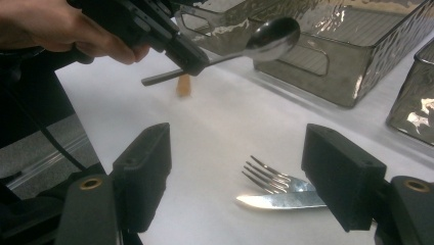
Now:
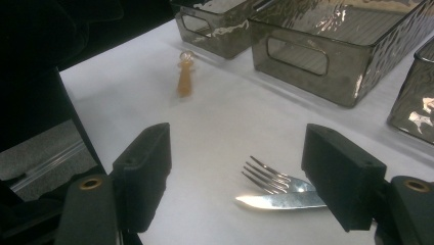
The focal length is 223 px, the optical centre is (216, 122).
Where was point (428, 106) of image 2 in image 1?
[427, 107]
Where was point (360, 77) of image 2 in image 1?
[360, 77]
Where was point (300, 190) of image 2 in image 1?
[300, 190]
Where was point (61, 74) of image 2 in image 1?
[57, 72]
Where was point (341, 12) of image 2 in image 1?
[340, 13]
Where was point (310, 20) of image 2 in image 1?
[310, 21]
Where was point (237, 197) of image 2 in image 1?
[238, 197]
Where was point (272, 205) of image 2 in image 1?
[272, 205]
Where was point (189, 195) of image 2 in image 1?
[189, 195]
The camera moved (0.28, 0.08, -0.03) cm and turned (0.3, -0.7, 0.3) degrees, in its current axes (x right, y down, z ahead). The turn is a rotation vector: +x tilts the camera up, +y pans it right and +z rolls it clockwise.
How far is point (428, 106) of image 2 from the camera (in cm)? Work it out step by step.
Same point in image 1: (427, 107)
Lens distortion: small
With the camera's turn undone = (427, 107) rotated by (-0.3, 0.7, -0.3) degrees = (432, 107)
Parallax in x = 432 - 428 = 4 px, too small to triangulate
Depth ~ 18.2 cm
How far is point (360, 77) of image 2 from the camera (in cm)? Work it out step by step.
Same point in image 1: (360, 77)
Lens distortion: small
With the camera's turn undone = (360, 77) rotated by (-0.3, 0.7, -0.3) degrees = (363, 77)
Parallax in x = 363 - 360 = 3 px, too small to triangulate
Depth ~ 21.9 cm
